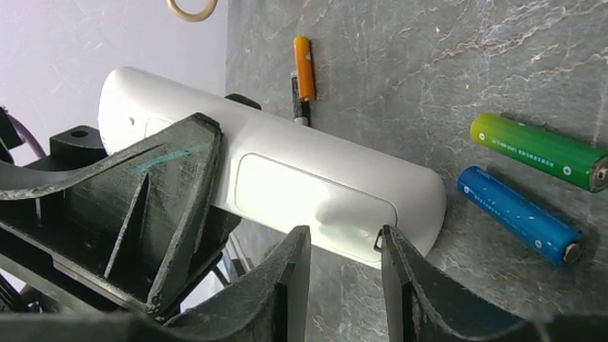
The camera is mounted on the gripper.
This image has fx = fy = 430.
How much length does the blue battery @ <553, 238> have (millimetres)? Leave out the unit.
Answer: 42
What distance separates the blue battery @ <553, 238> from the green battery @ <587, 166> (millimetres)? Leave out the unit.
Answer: 20
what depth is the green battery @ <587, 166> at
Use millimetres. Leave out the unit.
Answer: 99
